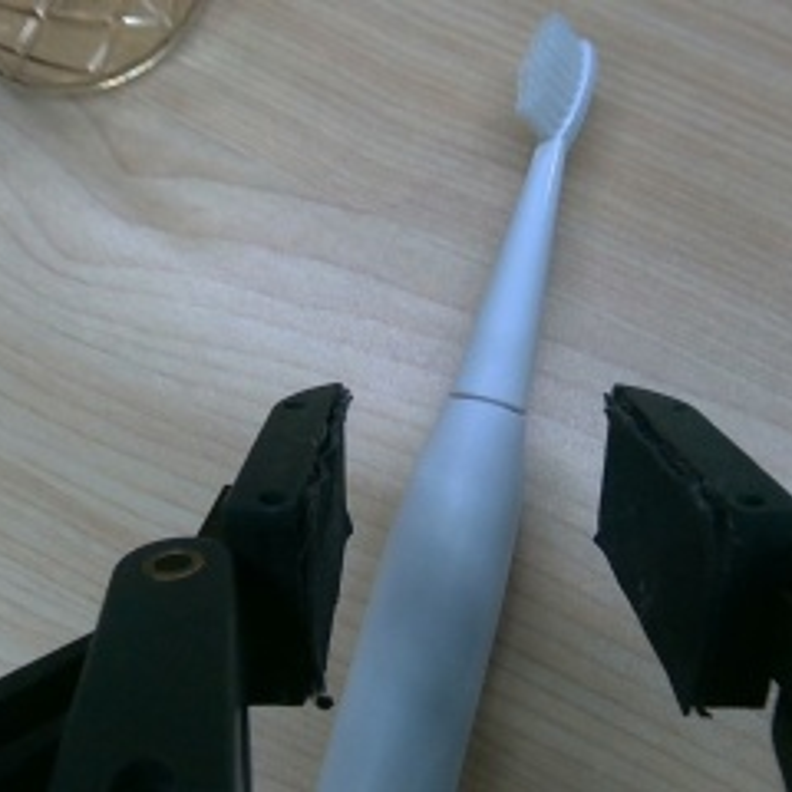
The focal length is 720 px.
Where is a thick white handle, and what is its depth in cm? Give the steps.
Pixel: (407, 704)
Edges: (373, 588), (498, 620)
Size in the image = √((498 - 373)² + (620 - 588)²) = 129 px
Physical size ≈ 2.4 cm
Distance from the camera = focal length × physical size / size in the image = 720 × 2.4 / 129 = 13.4 cm
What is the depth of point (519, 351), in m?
0.139
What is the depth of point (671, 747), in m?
0.139
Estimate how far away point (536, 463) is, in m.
0.150
